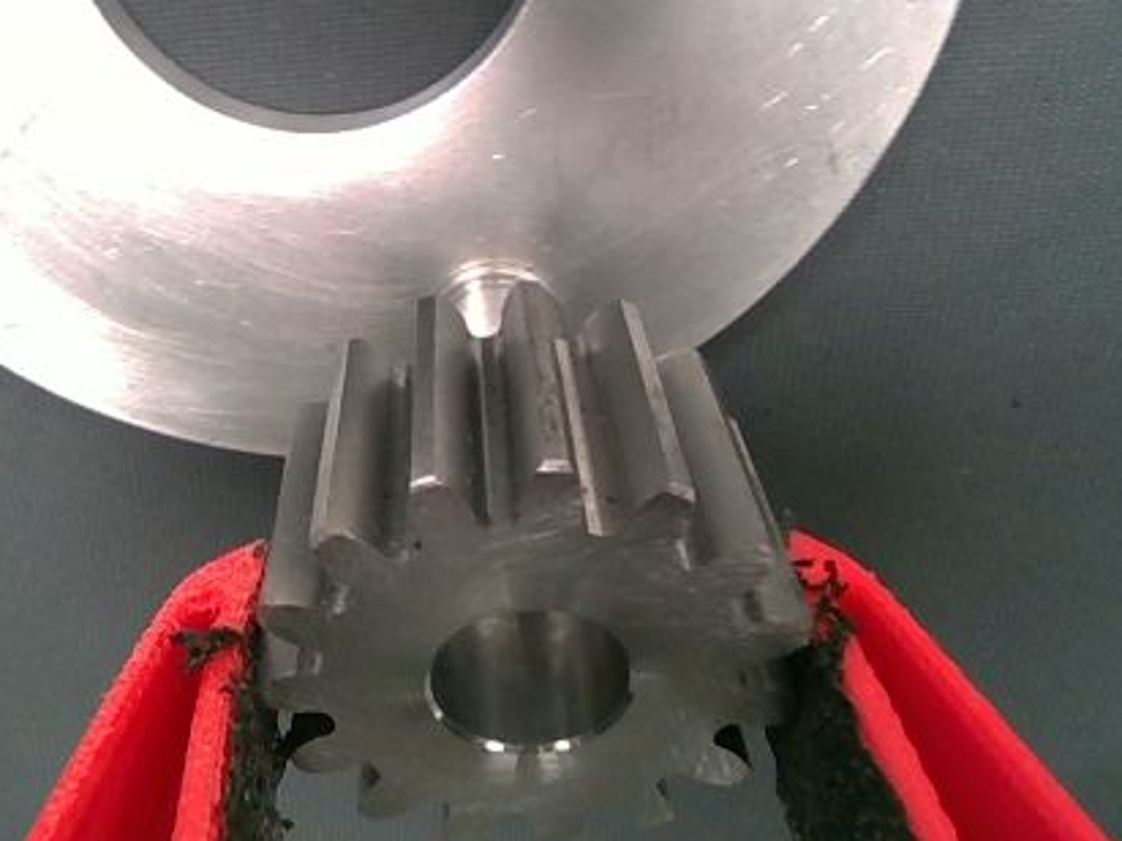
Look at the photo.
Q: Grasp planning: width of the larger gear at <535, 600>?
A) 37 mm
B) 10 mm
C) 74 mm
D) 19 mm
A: A
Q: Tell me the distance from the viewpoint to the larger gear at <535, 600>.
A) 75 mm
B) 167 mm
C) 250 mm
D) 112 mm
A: A
